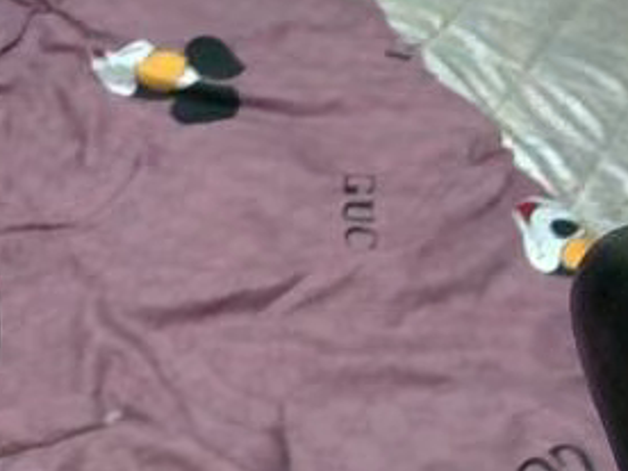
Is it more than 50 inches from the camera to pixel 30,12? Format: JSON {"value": false}
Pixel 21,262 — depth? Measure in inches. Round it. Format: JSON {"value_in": 22}
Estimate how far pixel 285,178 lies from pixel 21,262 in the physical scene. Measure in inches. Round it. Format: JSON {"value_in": 8}
